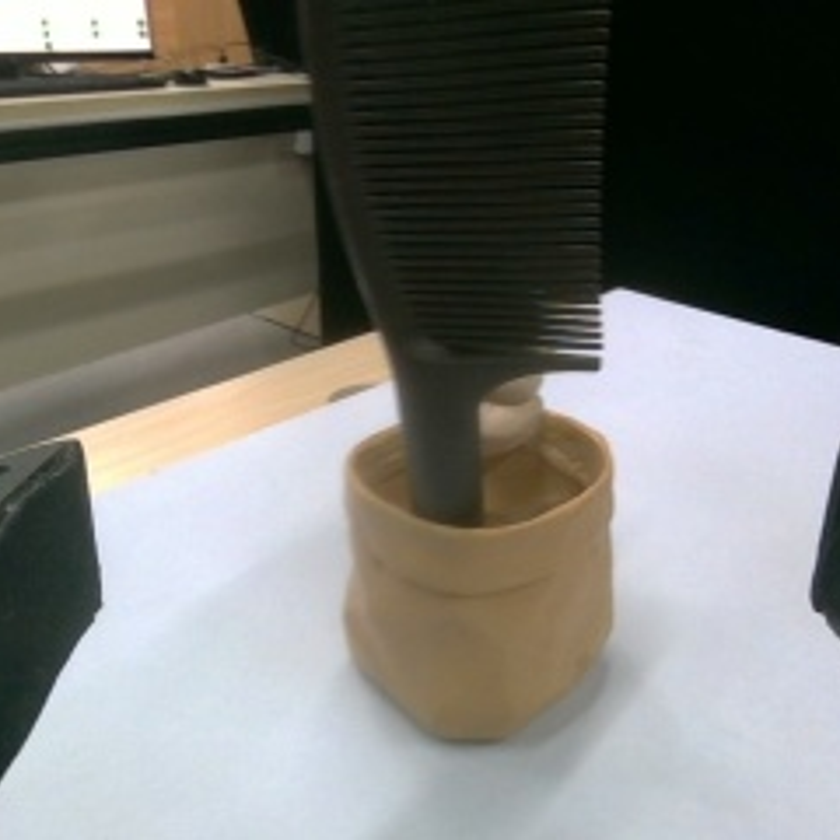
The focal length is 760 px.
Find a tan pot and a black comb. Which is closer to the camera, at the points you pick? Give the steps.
Tan pot: pixel (481, 603), depth: about 19.1 cm
Black comb: pixel (460, 85), depth: about 12.9 cm
Comparison: 12.9 < 19.1
Answer: black comb
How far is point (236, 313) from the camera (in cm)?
168.8
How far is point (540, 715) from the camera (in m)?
0.23
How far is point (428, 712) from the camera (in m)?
0.21
